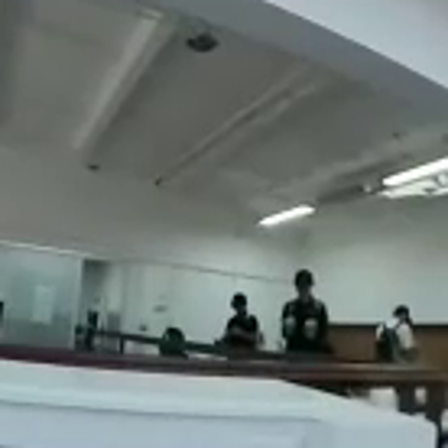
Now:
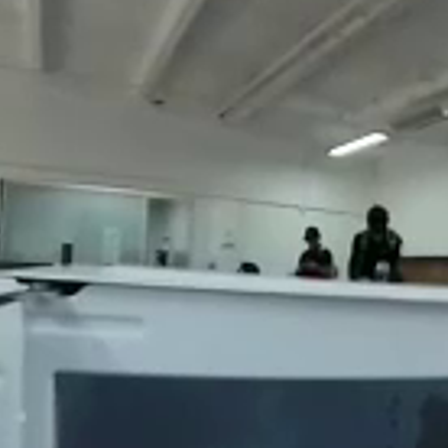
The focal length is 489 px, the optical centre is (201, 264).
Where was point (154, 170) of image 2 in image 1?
[88, 232]
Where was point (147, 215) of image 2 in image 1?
[81, 276]
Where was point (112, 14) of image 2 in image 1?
[54, 81]
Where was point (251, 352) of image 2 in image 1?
out of view
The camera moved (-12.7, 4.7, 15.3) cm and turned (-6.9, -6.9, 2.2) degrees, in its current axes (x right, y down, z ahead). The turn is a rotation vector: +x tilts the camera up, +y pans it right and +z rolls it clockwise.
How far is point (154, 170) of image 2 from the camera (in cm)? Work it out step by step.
In image 1: (88, 232)
Lens distortion: small
Without the rotation = (88, 232) rotated by (6.9, 6.9, -2.2) degrees = (145, 177)
Parallax in x = 145 − 154 = -9 px, too small to triangulate
Estimated depth ≈ 505.0 cm
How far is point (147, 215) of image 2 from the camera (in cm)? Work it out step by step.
In image 1: (81, 276)
Lens distortion: small
Without the rotation = (81, 276) rotated by (6.9, 6.9, -2.2) degrees = (141, 221)
Parallax in x = 141 − 147 = -6 px, too small to triangulate
Estimated depth ≈ 494.1 cm
